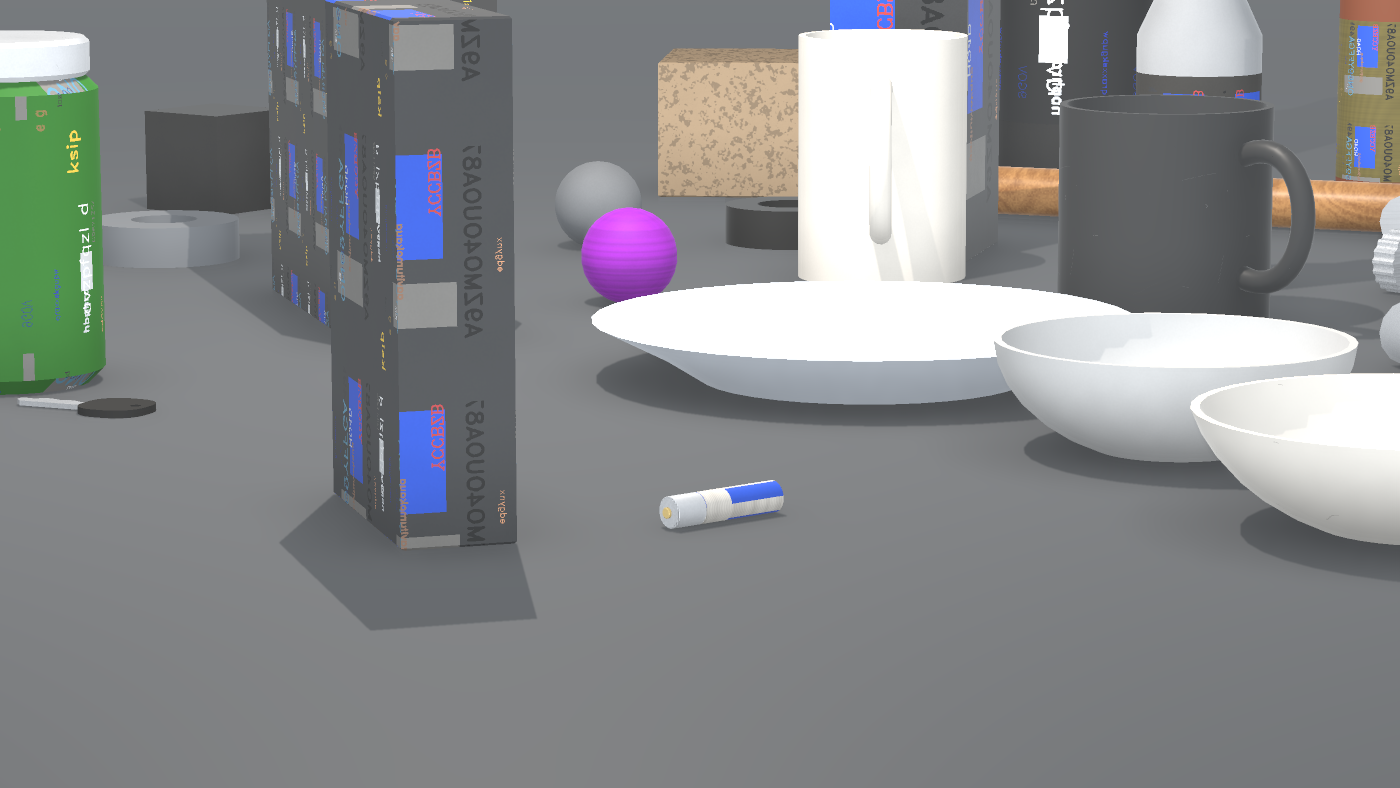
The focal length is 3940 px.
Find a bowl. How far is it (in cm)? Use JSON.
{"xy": [1153, 395], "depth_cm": 133.3}
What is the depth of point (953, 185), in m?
1.809
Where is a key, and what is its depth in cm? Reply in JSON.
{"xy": [97, 406], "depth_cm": 146.9}
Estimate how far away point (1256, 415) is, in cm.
130.2
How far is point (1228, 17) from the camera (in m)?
1.757
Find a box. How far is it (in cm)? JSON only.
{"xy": [728, 123], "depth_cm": 214.1}
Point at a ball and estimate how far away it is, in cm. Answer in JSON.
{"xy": [629, 254], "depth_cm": 172.6}
